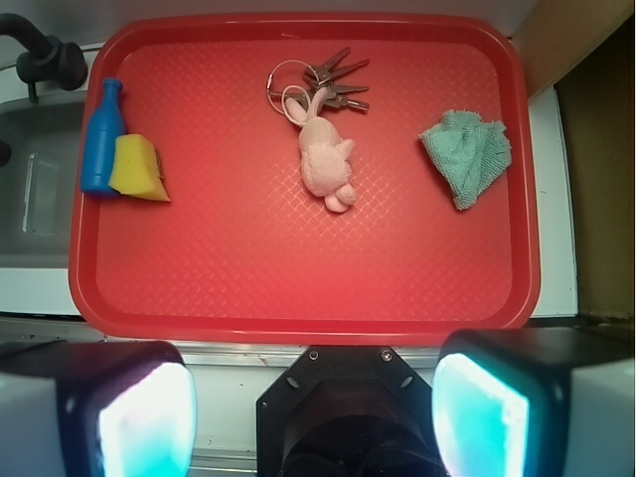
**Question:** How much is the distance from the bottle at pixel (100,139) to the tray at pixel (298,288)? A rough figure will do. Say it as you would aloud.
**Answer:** Twenty-two centimetres.

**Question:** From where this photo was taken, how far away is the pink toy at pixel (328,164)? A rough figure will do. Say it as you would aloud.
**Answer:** Twenty-eight centimetres.

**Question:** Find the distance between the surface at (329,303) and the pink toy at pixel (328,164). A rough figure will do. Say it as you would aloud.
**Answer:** Twelve centimetres.

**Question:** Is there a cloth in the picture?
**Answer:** Yes, there is.

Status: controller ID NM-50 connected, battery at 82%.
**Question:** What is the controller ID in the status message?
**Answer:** NM-50

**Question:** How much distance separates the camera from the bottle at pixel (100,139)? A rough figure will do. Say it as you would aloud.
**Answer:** Twenty-eight centimetres.

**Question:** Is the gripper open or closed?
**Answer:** It is open.

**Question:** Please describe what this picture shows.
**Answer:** A red tray beside a sink holds a blue bottle, a yellow object, a pink bunny keychain with keys and a teal cloth, with a gripper's glowing fingers at the bottom edge.

